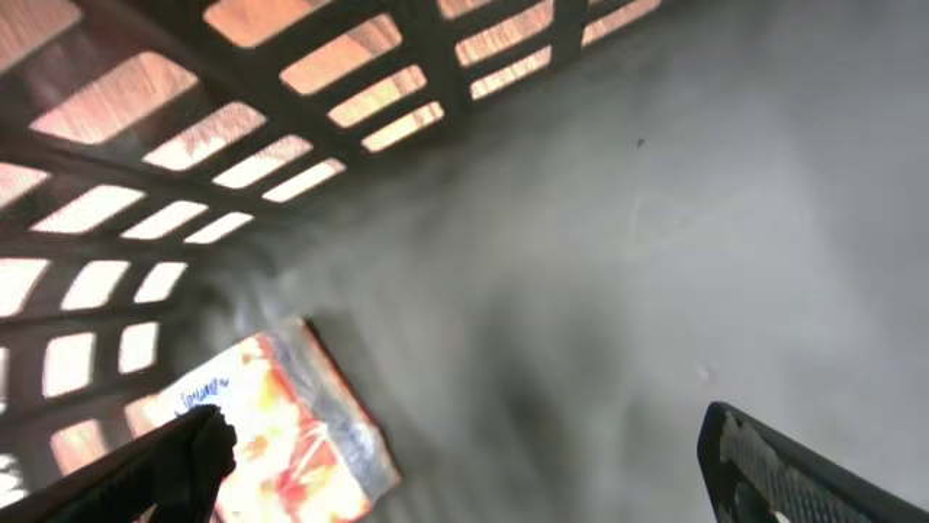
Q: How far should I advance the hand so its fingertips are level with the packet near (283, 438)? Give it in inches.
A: 1.5
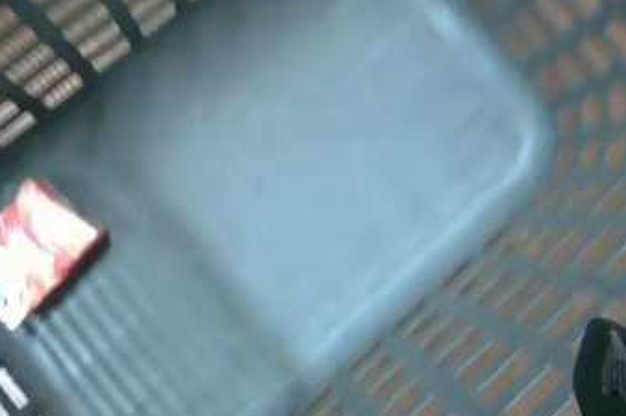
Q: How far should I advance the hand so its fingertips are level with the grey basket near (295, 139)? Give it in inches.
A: 10.8
